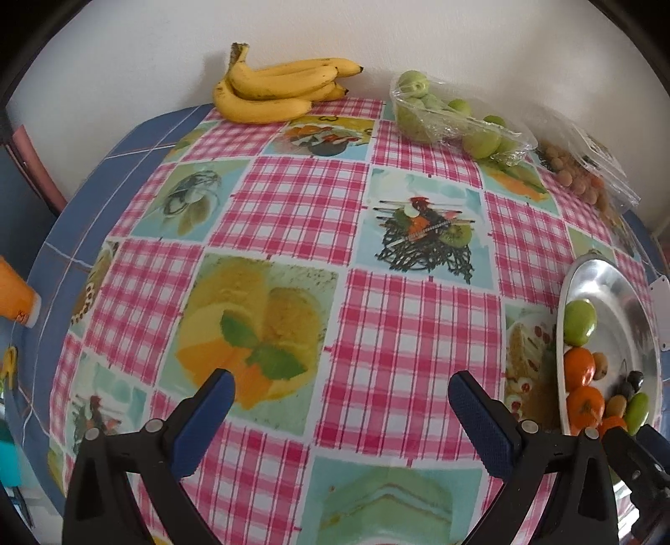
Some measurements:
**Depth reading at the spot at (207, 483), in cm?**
about 12.3 cm

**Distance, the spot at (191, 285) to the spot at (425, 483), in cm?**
about 22.7 cm

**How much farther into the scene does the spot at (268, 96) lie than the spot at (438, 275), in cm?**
about 7.5 cm

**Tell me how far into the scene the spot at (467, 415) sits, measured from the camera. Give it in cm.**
about 8.5 cm

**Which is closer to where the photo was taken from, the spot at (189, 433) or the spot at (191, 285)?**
the spot at (189, 433)

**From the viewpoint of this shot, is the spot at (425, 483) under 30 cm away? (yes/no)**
yes

